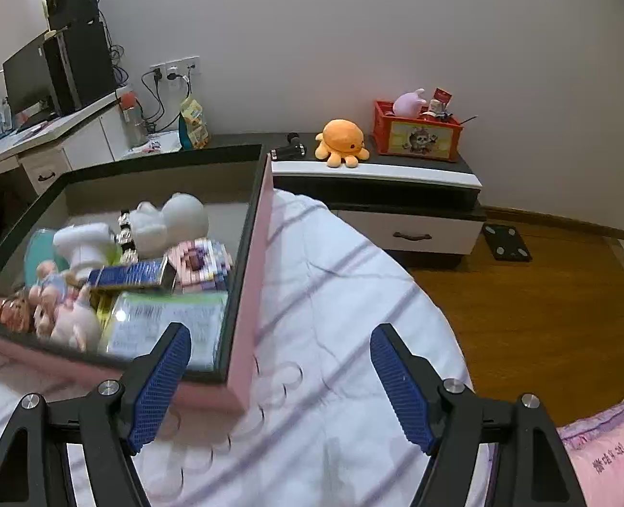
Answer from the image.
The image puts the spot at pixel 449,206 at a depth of 101.8cm.
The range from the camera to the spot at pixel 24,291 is 15.9cm.
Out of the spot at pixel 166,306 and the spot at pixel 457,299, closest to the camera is the spot at pixel 166,306.
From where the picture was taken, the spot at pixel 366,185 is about 99.5cm away.
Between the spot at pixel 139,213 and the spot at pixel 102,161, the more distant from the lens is the spot at pixel 102,161.
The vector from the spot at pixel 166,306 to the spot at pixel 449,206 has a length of 106.6cm.
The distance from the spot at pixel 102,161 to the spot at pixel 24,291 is 107.4cm.
